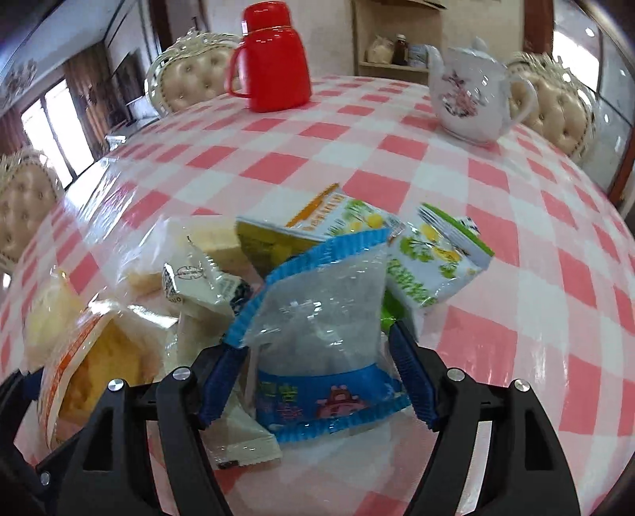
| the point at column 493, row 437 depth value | 0.050 m |
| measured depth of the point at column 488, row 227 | 0.171 m |
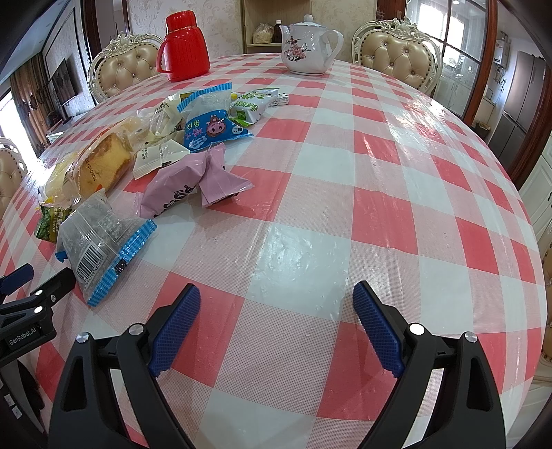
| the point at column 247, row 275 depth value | 0.127 m |
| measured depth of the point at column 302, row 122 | 0.246 m |
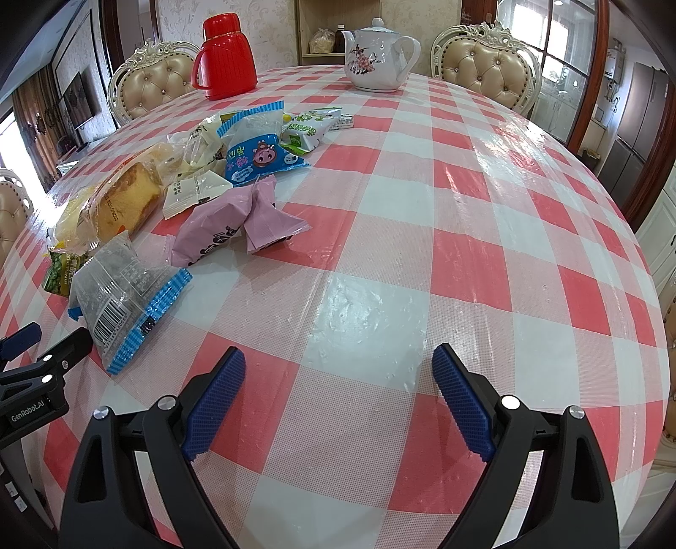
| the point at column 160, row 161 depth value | 0.186 m |
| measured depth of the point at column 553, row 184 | 0.233 m |
